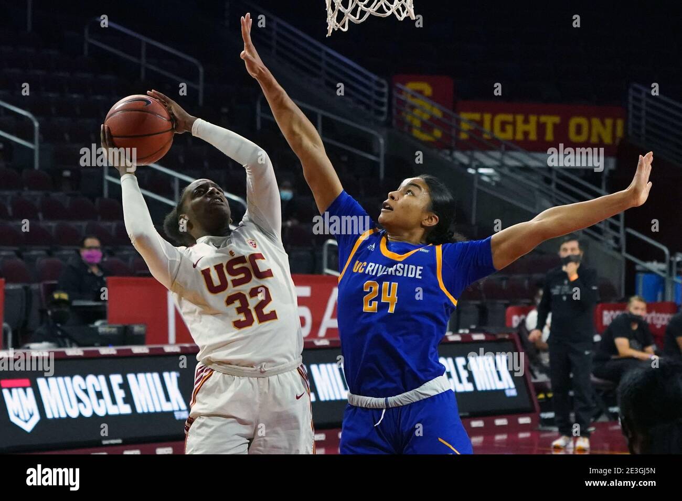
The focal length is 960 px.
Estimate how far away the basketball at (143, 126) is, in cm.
410.2
